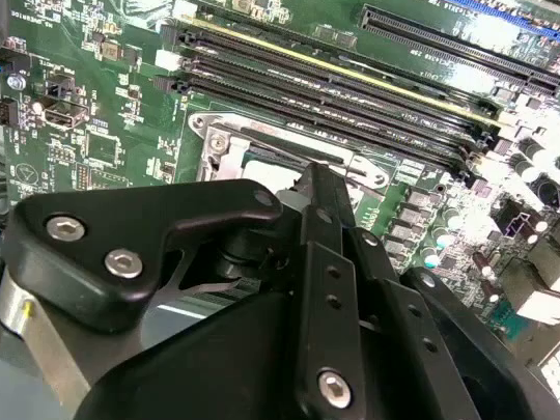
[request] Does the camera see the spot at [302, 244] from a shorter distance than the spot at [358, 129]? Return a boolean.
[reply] True
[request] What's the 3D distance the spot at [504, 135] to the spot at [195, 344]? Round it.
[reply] Straight-line distance, the spot at [504, 135] to the spot at [195, 344]: 17 centimetres.
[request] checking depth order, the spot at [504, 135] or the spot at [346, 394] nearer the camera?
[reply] In this photo, of the spot at [504, 135] and the spot at [346, 394], the one closer to the camera is the spot at [346, 394].
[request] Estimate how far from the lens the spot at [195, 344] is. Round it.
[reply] The spot at [195, 344] is at a depth of 7 centimetres.
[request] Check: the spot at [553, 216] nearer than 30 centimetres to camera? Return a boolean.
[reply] True
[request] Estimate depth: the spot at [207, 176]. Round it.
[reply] From the viewpoint of this photo, the spot at [207, 176] is 21 centimetres away.
